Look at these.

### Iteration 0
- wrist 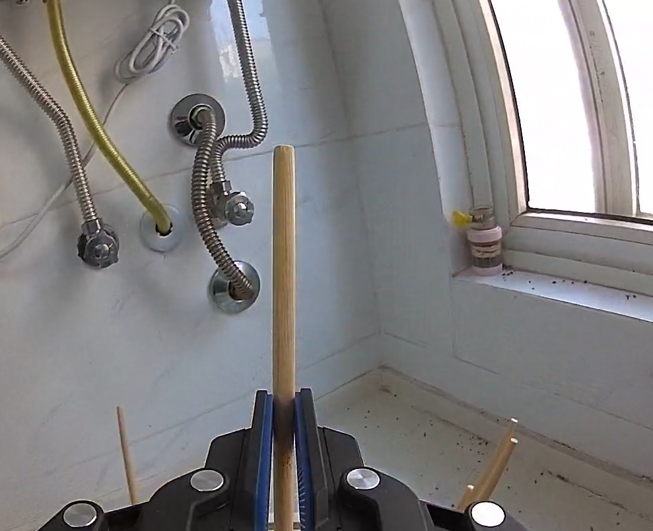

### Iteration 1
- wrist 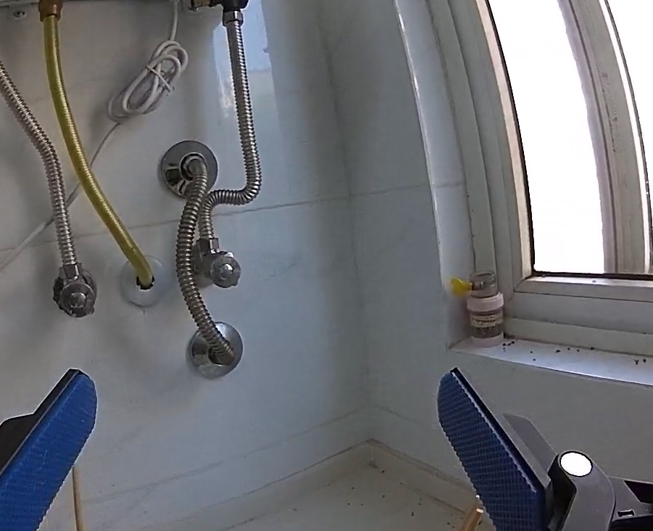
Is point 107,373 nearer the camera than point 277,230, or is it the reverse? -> point 107,373
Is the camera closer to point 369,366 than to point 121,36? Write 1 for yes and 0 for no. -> 0
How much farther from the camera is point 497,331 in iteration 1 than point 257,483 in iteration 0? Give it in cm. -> 40.7 cm
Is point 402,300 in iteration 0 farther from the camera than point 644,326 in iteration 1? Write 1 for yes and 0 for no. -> 1
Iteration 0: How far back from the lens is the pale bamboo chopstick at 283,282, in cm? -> approximately 12.6 cm
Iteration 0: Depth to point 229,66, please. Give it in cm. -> approximately 44.8 cm
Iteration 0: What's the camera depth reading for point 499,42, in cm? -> approximately 42.0 cm
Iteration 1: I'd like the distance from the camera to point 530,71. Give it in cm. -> approximately 44.7 cm
